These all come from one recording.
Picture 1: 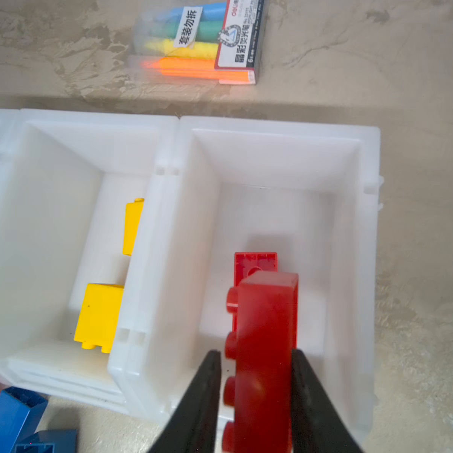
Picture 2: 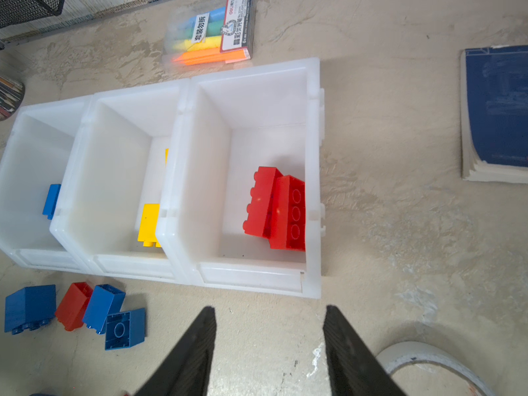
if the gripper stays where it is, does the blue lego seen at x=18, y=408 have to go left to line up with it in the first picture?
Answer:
no
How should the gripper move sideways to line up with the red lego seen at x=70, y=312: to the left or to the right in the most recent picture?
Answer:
left
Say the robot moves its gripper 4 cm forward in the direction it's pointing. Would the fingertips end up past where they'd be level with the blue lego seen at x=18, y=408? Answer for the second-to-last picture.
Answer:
no
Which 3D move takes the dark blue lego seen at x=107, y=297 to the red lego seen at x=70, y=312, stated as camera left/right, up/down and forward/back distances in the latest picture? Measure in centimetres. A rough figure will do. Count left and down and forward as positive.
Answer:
(5, 2, 1)
